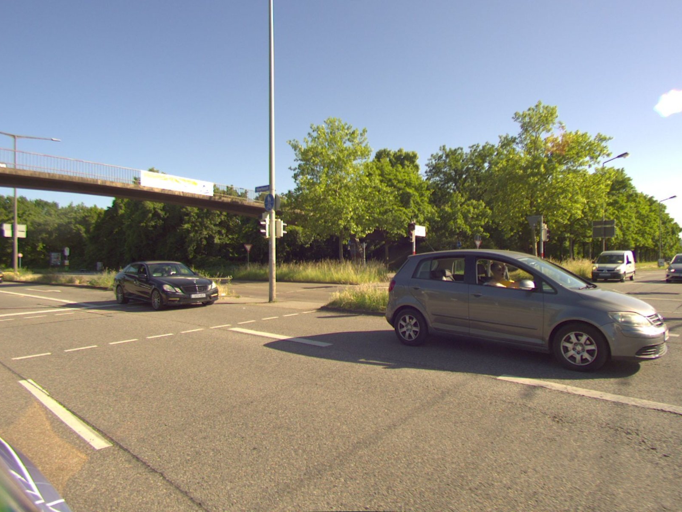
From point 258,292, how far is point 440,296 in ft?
49.2

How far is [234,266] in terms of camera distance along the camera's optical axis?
5073cm

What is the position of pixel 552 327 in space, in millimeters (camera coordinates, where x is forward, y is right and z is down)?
(5519, 2807, 926)

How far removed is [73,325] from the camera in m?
10.6

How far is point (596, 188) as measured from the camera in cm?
2986

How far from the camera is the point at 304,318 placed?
10.9 metres

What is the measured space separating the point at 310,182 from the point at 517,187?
14.6 metres

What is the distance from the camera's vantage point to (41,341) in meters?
8.38

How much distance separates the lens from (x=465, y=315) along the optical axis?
247 inches

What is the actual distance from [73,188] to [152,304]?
619 inches

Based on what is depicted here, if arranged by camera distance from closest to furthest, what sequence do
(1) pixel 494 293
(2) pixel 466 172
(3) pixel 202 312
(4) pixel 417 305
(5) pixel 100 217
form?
1. (1) pixel 494 293
2. (4) pixel 417 305
3. (3) pixel 202 312
4. (2) pixel 466 172
5. (5) pixel 100 217

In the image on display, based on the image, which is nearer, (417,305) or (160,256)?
(417,305)

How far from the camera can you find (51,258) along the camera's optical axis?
262 ft

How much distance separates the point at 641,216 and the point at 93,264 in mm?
83970

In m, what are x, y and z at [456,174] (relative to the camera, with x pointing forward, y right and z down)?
(49.16, 13.54, -9.26)

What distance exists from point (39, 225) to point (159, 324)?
8308 centimetres

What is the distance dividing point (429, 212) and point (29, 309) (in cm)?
3426

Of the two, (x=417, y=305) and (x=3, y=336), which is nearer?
(x=417, y=305)

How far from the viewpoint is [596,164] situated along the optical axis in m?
26.8

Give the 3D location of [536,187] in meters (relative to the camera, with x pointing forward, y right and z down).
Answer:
(26.38, 12.34, -4.17)

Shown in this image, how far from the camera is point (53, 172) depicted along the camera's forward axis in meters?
23.1

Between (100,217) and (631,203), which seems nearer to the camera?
(631,203)

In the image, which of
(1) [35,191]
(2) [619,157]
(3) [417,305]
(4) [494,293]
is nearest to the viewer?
(4) [494,293]
